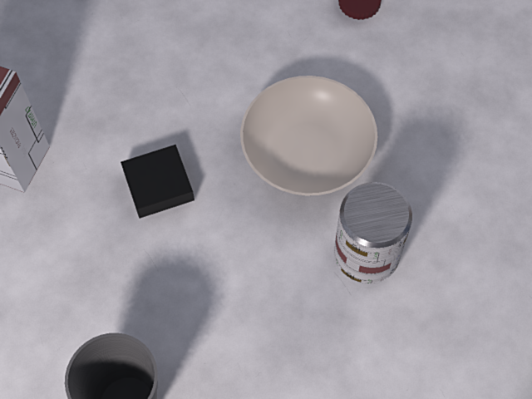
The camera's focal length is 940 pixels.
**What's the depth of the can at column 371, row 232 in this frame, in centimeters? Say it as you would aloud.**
Ninety-five centimetres.

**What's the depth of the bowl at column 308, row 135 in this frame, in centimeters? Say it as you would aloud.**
One hundred twelve centimetres.

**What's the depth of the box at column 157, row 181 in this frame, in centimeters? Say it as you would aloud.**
One hundred seven centimetres.

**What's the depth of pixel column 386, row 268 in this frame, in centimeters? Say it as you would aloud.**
One hundred one centimetres.

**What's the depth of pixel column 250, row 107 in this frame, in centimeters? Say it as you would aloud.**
One hundred ten centimetres.

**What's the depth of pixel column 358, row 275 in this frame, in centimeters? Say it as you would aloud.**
One hundred two centimetres.

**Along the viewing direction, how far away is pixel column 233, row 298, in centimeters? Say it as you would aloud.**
One hundred four centimetres.

